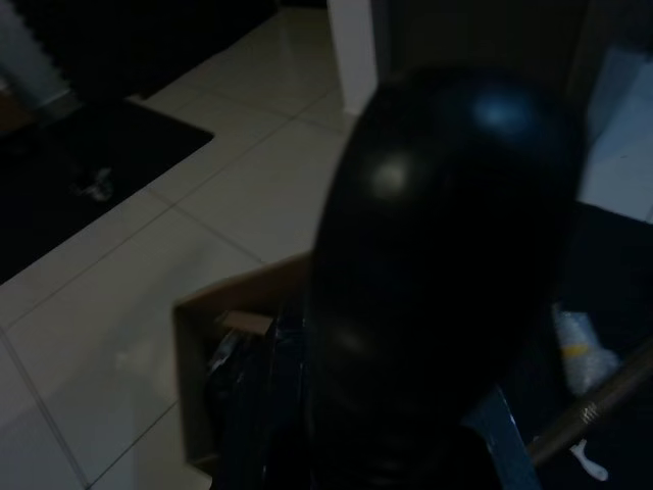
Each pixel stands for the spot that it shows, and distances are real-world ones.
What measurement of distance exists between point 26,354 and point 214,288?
504 mm

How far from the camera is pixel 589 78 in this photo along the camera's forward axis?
0.790 m

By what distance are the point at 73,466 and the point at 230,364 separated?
1.088 ft

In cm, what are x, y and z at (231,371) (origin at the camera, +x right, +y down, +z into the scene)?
(-14.8, 19.2, 61.9)

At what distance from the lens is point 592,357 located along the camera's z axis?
55.7 cm

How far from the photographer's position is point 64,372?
2.616ft

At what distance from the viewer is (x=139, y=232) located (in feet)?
3.481

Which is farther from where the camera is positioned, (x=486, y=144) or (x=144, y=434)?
(x=144, y=434)

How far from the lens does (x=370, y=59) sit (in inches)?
39.27

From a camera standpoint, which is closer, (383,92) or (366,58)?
(383,92)

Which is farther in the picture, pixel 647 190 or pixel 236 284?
pixel 647 190

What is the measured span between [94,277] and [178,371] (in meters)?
0.522

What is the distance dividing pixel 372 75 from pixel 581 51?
452 millimetres

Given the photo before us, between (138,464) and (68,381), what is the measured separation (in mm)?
249

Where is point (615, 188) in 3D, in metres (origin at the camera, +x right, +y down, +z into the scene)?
(0.604, -0.117, 0.854)

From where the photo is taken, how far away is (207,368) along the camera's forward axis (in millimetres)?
664

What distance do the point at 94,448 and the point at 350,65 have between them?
99.6cm

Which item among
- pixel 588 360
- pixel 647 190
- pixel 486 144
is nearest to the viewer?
pixel 486 144

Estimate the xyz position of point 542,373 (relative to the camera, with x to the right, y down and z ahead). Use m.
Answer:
(0.311, 0.188, 0.593)

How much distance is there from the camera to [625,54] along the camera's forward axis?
2.873ft

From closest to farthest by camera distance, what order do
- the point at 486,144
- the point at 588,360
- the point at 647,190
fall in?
the point at 486,144 < the point at 588,360 < the point at 647,190

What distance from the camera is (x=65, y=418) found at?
73.5 centimetres

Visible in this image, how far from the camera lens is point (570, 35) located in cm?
76.9
